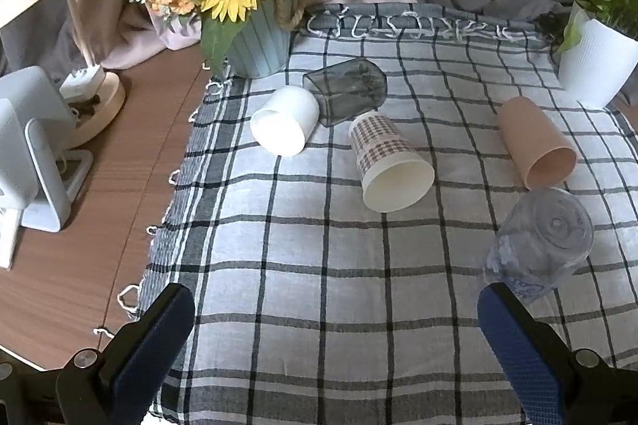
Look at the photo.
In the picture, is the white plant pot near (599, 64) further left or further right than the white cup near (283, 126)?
Right.
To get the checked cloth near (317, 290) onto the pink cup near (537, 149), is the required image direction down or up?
Up.
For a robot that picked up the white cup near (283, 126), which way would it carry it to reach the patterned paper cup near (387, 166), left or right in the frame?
Right.
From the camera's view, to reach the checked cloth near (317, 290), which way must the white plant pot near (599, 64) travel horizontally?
Left.
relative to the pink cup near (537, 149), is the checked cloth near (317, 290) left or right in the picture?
Left.
